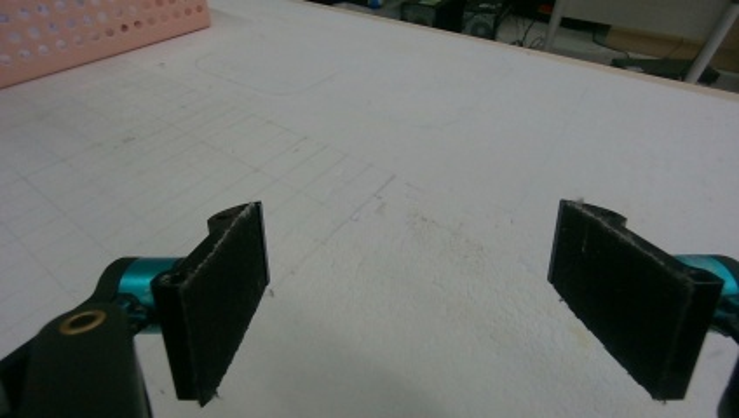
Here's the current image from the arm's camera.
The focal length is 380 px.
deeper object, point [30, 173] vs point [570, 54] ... point [570, 54]
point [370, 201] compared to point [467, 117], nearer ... point [370, 201]
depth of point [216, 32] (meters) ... 0.454
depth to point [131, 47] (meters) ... 0.408
